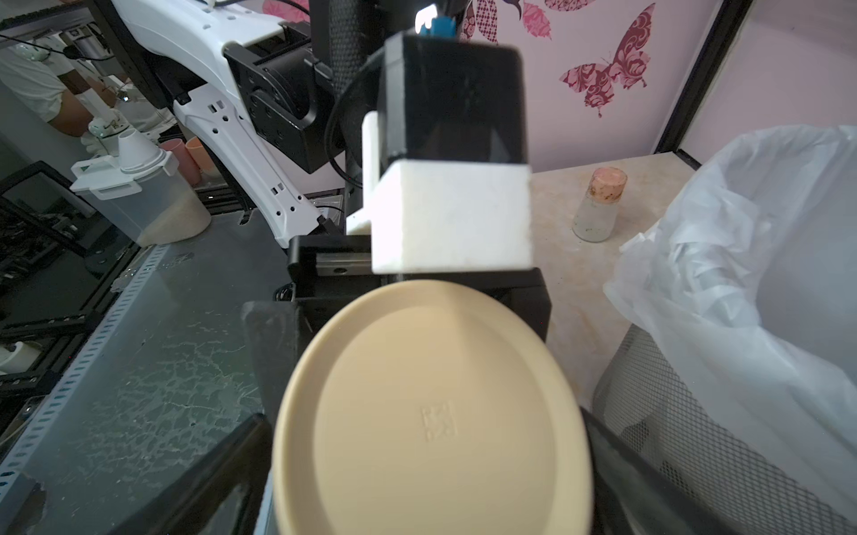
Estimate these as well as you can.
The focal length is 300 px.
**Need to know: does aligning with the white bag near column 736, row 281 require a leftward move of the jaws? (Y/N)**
N

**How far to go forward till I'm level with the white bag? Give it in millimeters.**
66

